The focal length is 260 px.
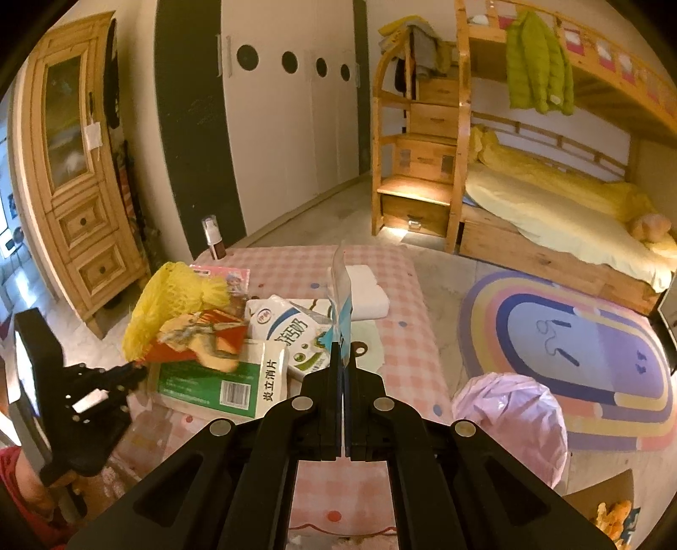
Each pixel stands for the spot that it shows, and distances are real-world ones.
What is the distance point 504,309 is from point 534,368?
0.313 metres

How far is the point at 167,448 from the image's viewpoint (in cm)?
19.7

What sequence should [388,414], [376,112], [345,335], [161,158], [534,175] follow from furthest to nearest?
[534,175] > [376,112] > [161,158] > [345,335] > [388,414]

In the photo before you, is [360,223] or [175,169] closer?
[175,169]

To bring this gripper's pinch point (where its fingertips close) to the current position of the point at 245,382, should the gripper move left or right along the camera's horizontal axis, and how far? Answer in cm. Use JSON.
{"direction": "left", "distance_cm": 9.6}

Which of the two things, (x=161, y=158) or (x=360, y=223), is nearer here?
(x=161, y=158)

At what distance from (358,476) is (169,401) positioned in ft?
0.724

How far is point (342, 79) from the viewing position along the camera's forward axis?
167.7cm

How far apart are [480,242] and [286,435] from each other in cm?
136.7

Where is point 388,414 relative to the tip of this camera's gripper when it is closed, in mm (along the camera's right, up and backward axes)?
(13, -2, 57)

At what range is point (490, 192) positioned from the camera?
1.033 meters

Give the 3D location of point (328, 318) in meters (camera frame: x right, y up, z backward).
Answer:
(-0.017, -0.040, -0.340)

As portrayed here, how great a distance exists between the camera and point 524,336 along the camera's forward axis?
81.6 centimetres

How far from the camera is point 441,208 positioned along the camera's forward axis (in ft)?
4.359

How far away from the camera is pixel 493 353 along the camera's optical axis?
780 millimetres

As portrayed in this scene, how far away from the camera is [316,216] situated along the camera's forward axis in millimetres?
1776

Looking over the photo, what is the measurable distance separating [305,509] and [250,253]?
18.74 inches

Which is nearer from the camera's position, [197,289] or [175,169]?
[197,289]

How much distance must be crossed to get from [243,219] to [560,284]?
5.916 feet

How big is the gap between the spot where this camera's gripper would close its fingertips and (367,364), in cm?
17.0

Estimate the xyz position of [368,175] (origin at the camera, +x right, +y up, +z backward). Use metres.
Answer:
(0.291, 1.208, -2.625)

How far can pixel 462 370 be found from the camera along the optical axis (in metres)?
0.742

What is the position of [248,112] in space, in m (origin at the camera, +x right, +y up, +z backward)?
(-0.499, 0.939, -1.105)

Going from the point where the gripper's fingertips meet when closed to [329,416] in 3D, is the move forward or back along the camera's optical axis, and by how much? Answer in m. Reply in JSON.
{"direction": "back", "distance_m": 0.054}

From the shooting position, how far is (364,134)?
2284 millimetres

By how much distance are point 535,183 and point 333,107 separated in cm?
170.0

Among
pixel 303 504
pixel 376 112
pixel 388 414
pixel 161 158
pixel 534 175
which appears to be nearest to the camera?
pixel 388 414
